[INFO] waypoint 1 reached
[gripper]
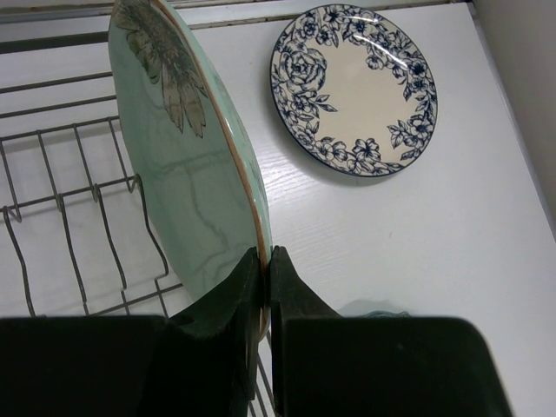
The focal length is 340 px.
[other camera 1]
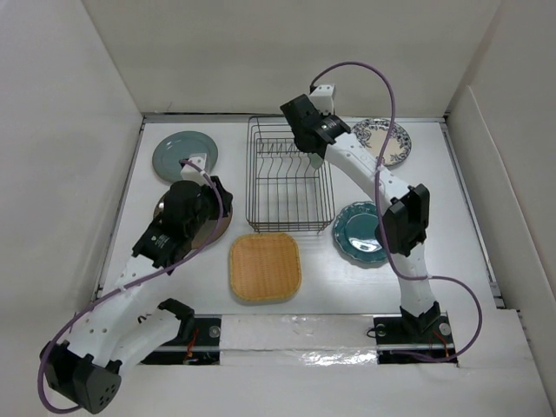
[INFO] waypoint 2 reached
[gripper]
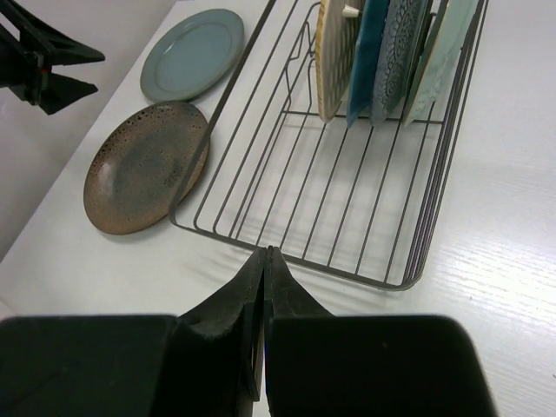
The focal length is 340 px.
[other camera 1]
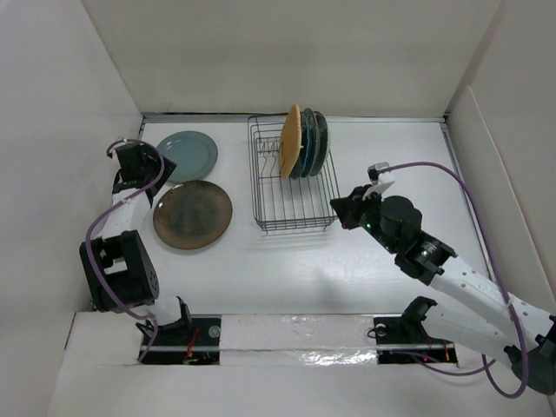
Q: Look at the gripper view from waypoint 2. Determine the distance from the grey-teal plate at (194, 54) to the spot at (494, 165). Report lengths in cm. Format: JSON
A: {"answer_cm": 53.5}
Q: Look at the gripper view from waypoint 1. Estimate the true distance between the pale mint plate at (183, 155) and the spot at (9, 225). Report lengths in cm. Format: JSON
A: {"answer_cm": 23.1}
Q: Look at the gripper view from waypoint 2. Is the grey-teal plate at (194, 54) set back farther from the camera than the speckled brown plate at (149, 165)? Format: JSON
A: {"answer": true}
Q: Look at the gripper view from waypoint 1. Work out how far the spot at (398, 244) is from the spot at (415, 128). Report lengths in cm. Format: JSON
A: {"answer_cm": 14.7}
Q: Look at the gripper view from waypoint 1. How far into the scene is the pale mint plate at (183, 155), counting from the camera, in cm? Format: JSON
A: {"answer_cm": 18.1}
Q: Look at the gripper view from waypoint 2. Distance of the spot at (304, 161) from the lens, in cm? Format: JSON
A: {"answer_cm": 44.7}
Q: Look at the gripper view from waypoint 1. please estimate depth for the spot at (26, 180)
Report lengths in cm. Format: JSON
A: {"answer_cm": 31.3}
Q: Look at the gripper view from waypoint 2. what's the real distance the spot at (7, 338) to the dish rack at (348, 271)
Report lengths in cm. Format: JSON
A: {"answer_cm": 35.3}
